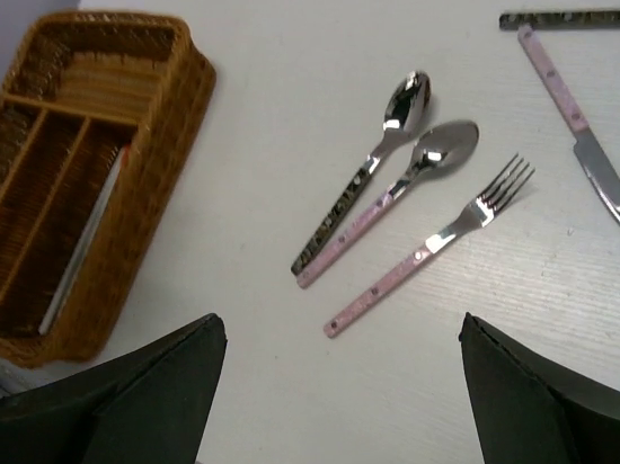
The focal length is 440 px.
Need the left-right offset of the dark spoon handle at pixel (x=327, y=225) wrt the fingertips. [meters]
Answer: 0.026 m left
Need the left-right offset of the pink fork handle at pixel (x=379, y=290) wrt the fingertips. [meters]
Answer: 0.021 m right
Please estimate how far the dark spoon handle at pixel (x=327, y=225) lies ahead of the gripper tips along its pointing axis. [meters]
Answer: Around 0.209 m
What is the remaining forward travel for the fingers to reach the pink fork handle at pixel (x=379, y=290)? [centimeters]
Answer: Around 14.6 cm
